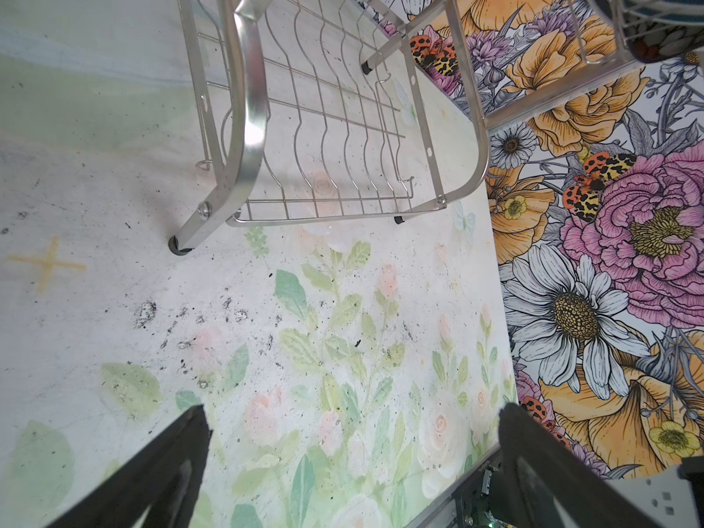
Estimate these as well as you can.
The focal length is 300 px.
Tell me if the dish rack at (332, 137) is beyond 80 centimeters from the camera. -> No
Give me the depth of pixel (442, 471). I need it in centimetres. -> 43.6 centimeters
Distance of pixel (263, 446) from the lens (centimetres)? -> 25.9 centimeters
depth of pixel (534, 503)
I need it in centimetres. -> 8.2 centimeters
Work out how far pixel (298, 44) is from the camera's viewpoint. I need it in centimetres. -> 36.3 centimeters
